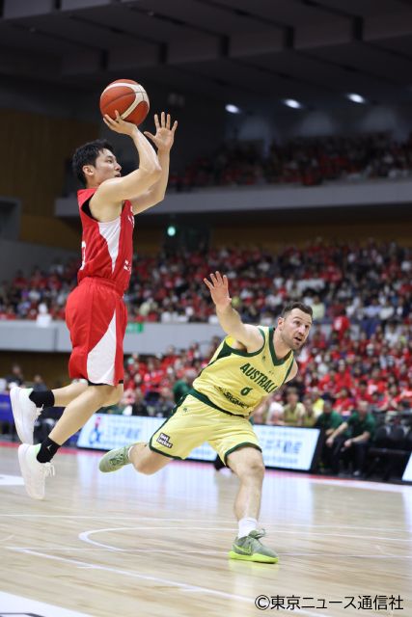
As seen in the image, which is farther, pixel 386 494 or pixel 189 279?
pixel 189 279

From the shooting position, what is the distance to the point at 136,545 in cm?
750

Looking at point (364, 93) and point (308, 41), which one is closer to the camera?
point (308, 41)

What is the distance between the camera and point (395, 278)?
29.9 metres

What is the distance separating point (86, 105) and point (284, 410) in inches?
1005

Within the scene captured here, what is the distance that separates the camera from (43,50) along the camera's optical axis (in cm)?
3678

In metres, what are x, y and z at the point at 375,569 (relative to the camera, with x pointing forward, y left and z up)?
(6.83, -1.15, -1.76)

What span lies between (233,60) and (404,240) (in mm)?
8752

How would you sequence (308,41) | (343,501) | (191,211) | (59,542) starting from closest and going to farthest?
(59,542) → (343,501) → (308,41) → (191,211)

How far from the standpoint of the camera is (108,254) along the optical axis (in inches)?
282

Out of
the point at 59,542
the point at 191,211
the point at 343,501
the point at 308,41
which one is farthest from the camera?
the point at 191,211

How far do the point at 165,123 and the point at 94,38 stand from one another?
28.4m

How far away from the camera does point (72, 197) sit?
132 ft

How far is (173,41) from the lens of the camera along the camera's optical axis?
34438mm

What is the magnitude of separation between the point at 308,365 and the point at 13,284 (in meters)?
17.6

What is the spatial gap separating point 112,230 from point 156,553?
228 centimetres

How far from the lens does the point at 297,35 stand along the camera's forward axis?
104 feet

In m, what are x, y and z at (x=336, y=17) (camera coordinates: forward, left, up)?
(30.48, -3.92, 8.76)

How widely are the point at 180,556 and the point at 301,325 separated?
5.93 feet

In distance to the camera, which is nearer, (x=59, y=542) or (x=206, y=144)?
(x=59, y=542)

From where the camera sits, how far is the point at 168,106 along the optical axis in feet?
134

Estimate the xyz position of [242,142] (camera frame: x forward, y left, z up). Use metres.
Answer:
(42.47, -1.54, 6.98)

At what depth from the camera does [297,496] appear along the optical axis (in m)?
13.2
